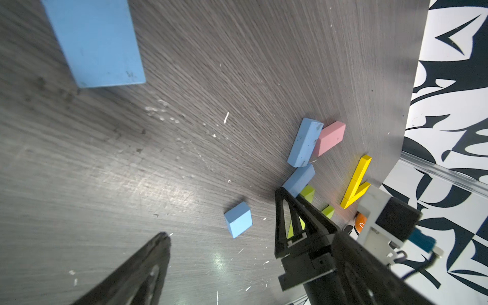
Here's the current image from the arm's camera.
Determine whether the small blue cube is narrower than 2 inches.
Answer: Yes
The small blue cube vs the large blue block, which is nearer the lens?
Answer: large blue block
